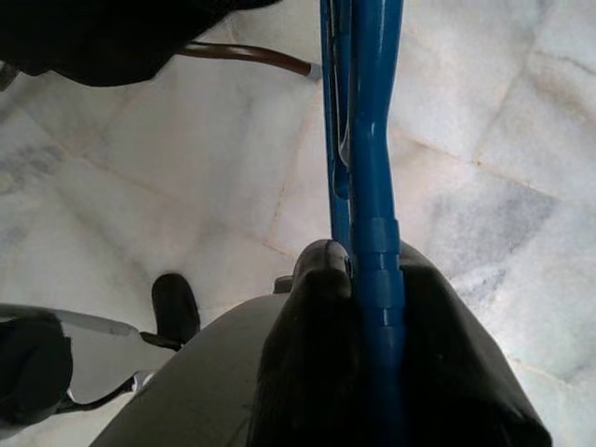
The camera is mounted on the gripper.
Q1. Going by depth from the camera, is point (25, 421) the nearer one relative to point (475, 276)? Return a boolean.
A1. True

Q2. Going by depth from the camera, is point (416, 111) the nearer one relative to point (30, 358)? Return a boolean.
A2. False

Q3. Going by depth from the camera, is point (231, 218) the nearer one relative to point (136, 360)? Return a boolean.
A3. False

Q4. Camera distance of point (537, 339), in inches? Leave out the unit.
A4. 23.0

